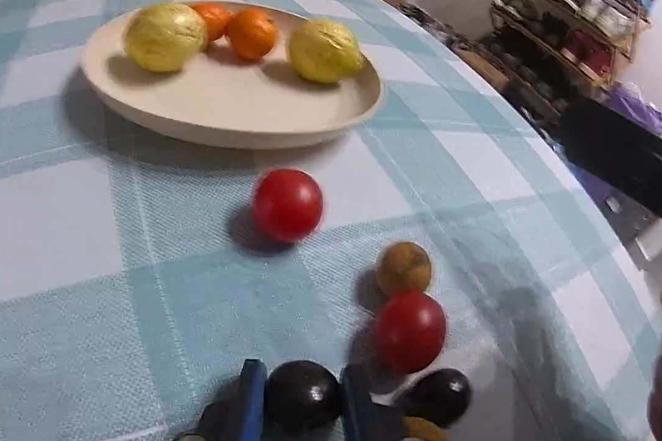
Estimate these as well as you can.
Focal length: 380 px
From this view, does the red fruit seen at [410, 327] appear narrower than 0.081 m? True or false? True.
Which is it in the photo: is the orange seen at [252, 32] up or down from the cream plate seen at [222, 99]? Up.
With respect to the cream plate seen at [222, 99], what is the relative position of the dark round fruit seen at [300, 391] along the camera's left/right, up/down and forward/back axes? Round it. 0.06 m to the right; 0.16 m down; 0.13 m back.
Relative to the photo, should the orange seen at [252, 32] be pushed down or up so it arrives at the red fruit seen at [410, 327]? Down.
